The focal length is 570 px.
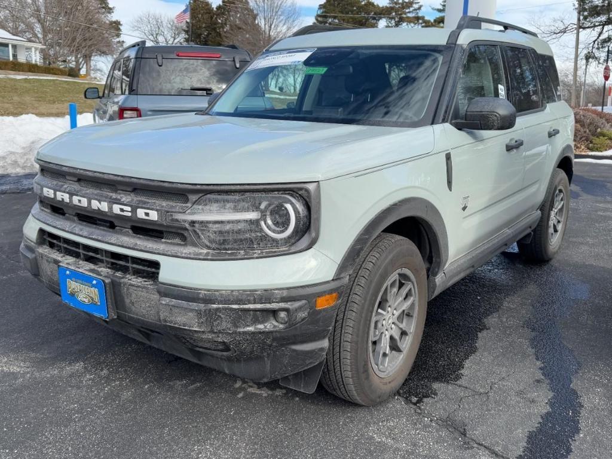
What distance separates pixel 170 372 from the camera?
3207 millimetres

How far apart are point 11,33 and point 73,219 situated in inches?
2515

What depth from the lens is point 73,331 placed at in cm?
372

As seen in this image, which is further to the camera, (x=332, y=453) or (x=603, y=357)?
(x=603, y=357)

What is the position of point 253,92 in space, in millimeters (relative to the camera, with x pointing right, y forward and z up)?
(-372, 4000, 961)

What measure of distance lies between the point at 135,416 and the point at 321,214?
1397 millimetres

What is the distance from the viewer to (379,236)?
9.00 ft

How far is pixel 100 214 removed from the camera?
257 cm

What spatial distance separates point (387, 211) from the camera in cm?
264

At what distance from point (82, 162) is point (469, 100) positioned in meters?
2.30

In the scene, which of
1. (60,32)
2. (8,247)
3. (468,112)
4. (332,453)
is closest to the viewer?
(332,453)

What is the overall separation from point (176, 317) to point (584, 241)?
521 cm

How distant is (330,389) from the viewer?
2.75 meters

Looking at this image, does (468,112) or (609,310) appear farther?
(609,310)

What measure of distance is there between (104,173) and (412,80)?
1857 millimetres

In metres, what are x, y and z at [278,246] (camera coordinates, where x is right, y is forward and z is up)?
(-0.11, 2.29, -0.07)

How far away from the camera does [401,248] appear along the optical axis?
2.78m

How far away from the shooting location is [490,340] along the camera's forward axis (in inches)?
145

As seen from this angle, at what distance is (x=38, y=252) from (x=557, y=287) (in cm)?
392

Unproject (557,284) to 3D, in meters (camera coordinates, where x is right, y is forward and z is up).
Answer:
(2.11, 4.77, -0.46)

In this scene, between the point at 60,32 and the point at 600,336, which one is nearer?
the point at 600,336

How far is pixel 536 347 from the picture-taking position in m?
3.57

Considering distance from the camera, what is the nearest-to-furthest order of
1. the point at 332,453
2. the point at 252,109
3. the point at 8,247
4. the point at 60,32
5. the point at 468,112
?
1. the point at 332,453
2. the point at 468,112
3. the point at 252,109
4. the point at 8,247
5. the point at 60,32
